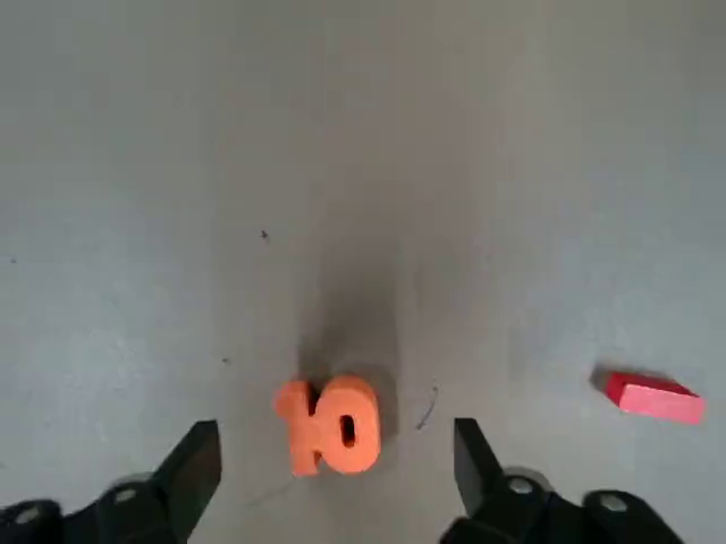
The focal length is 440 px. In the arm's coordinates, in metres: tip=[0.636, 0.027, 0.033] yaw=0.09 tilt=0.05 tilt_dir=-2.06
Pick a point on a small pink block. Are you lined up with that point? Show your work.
Small pink block: pixel (656, 397)
Where the gripper would land: (343, 406)
Gap right in the picture ~ 0.121 m
Gap up in the picture ~ 0.004 m
Picture right, in the arm's axes = (cos(yaw), sin(yaw)) = (cos(0.09), sin(0.09)) = (0.996, 0.090)
Picture up, in the arm's axes = (-sin(yaw), cos(yaw)) = (-0.090, 0.996)
Move = gap right * picture right + gap up * picture up = 0.121 * (0.996, 0.090) + 0.004 * (-0.090, 0.996) = (0.120, 0.015) m
Goal = tip + move = (0.636, 0.027) + (0.120, 0.015) = (0.756, 0.042) m
Length of the move = sqrt(0.120**2 + 0.015**2) = 0.121 m
Lined up (within 0.02 m)? 0.121 >= 0.02, so no
